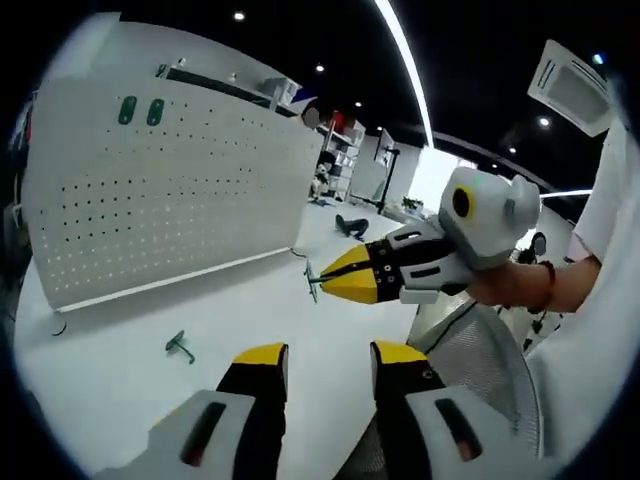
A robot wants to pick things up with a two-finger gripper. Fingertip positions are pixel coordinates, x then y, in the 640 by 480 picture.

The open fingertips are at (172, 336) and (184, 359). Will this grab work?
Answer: Yes

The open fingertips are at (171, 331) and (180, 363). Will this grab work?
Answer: Yes

